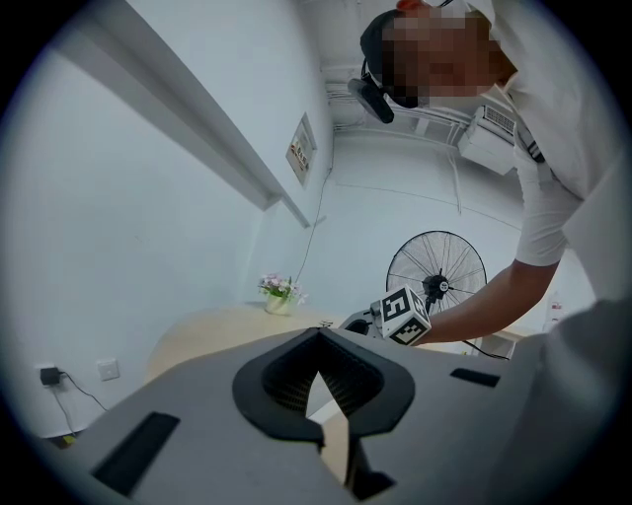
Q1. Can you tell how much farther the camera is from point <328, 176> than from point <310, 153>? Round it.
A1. approximately 0.4 m

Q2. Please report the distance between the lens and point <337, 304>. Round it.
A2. approximately 1.5 m

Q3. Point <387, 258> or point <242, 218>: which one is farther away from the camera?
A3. point <387, 258>

